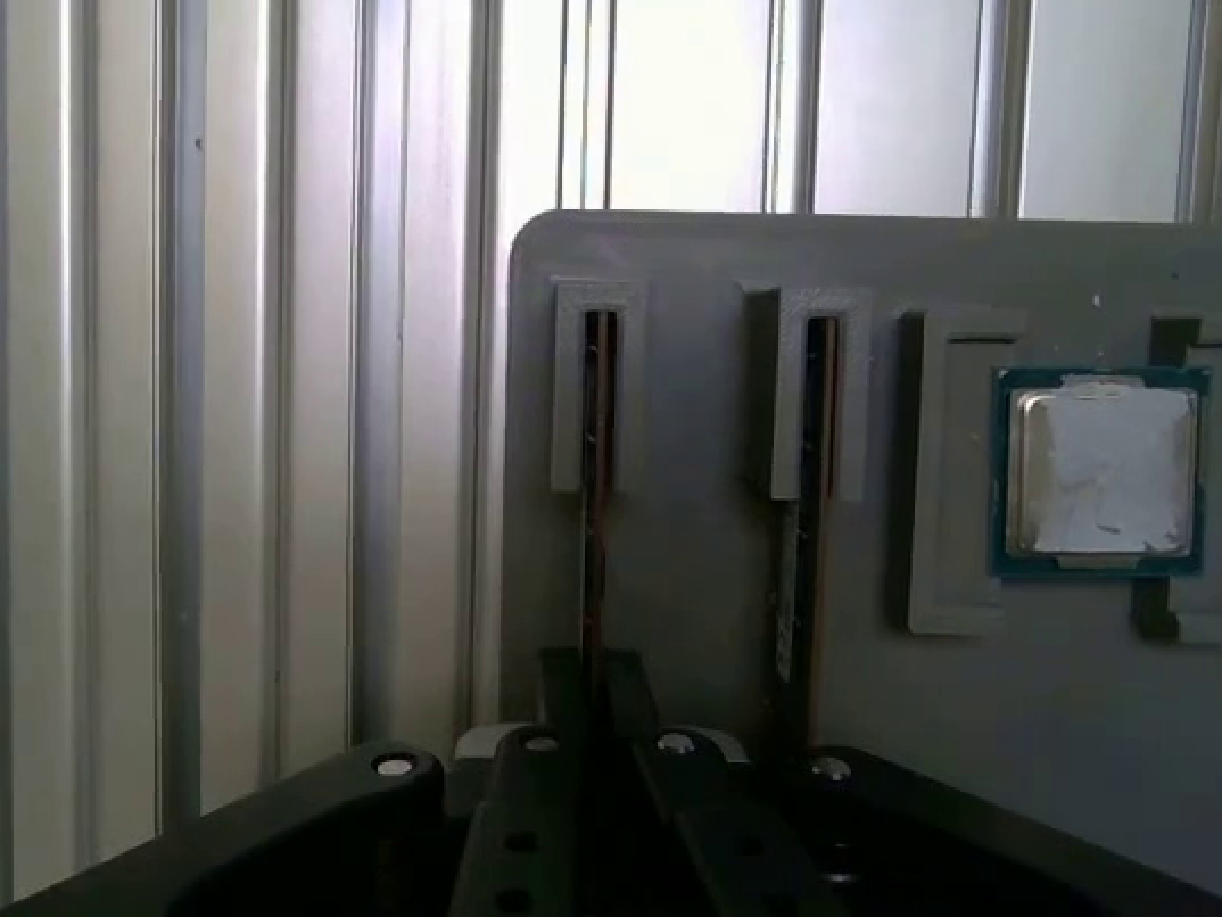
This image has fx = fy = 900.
please estimate depth for the square silver processor chip
Give it in centimeters. A rough figure will do. 15 cm
Is the square silver processor chip more than 4.6 cm in width? Yes or no? No
